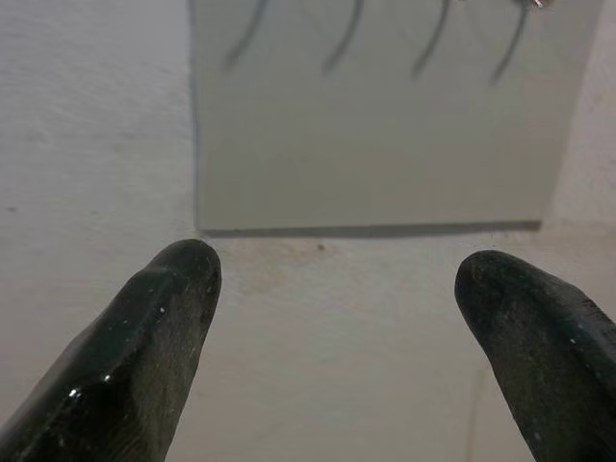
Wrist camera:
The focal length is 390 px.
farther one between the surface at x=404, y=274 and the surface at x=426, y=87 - the surface at x=404, y=274
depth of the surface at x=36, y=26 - 21 centimetres
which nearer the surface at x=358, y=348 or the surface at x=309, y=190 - the surface at x=309, y=190
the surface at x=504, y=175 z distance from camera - 30 centimetres
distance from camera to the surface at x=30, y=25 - 21 centimetres
